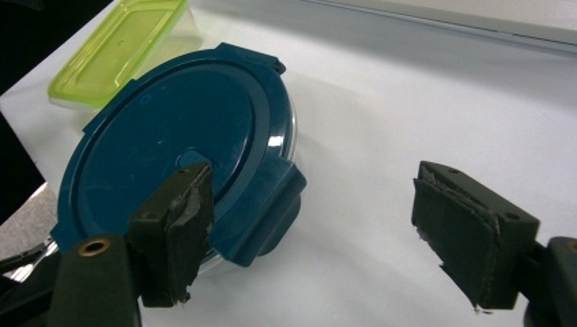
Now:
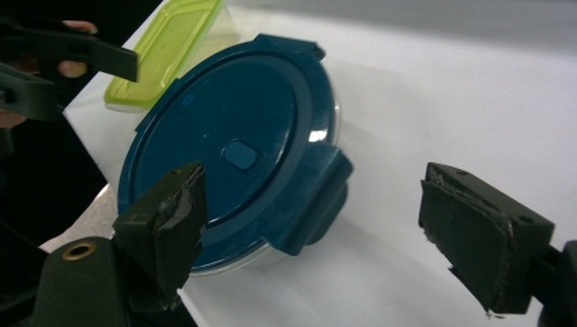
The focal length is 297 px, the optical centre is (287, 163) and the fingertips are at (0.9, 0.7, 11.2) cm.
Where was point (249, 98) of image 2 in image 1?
[208, 107]
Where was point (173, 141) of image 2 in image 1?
[124, 145]
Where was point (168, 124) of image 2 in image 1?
[120, 126]
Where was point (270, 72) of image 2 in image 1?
[230, 83]
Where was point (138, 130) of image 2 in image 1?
[86, 129]
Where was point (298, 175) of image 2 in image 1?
[253, 186]
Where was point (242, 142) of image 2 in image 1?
[199, 151]
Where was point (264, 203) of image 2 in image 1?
[218, 214]
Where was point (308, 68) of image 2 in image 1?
[268, 82]
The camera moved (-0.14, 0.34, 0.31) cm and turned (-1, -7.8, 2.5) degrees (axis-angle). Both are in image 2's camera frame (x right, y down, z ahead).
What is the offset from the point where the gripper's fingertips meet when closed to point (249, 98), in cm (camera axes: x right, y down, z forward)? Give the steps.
In image 1: (208, 107)
Lens distortion: small
Without the rotation = (208, 107) rotated by (1, 7.8, -2.5) degrees = (247, 106)
Shift in y = 106 - 98 = 8 px, too small to triangulate
Estimated depth ~ 16.8 cm
Right of the camera = (x - centre x) * depth / focal length = (249 - 287) * 16.8 / 297 = -2.1 cm
Down from the camera = (y - centre y) * depth / focal length = (98 - 163) * 16.8 / 297 = -3.7 cm
From the fingertips = (right, down, depth) - fingertips = (-2.1, -3.7, 16.8) - (0.9, 0.7, 11.2) = (-3.0, -4.4, 5.6) cm
Between the fingers? no
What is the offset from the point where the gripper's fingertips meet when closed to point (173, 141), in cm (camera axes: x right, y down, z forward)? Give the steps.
In image 1: (124, 145)
Lens distortion: small
Without the rotation = (124, 145) rotated by (1, 7.8, -2.5) degrees = (172, 147)
Shift in y = 147 - 141 = 6 px, too small to triangulate
Estimated depth ~ 18.4 cm
Right of the camera = (x - centre x) * depth / focal length = (173 - 287) * 18.4 / 297 = -7.1 cm
Down from the camera = (y - centre y) * depth / focal length = (141 - 163) * 18.4 / 297 = -1.4 cm
From the fingertips = (right, down, depth) - fingertips = (-7.1, -1.4, 18.4) - (0.9, 0.7, 11.2) = (-8.0, -2.1, 7.2) cm
Between the fingers? no
